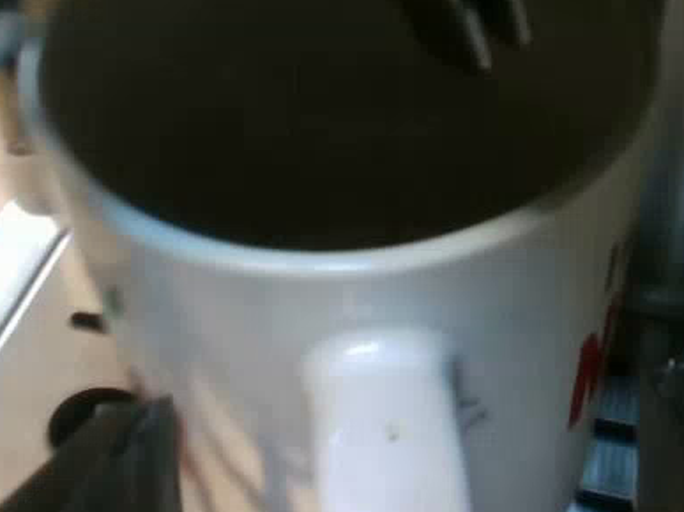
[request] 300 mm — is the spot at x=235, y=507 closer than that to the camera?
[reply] yes
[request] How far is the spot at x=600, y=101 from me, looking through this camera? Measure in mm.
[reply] 135
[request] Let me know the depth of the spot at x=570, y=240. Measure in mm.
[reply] 125
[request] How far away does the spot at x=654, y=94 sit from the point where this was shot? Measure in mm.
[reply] 131
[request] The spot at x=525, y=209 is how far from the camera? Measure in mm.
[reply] 120
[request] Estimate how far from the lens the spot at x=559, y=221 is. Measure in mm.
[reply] 120
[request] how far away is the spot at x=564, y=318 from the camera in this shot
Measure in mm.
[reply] 136
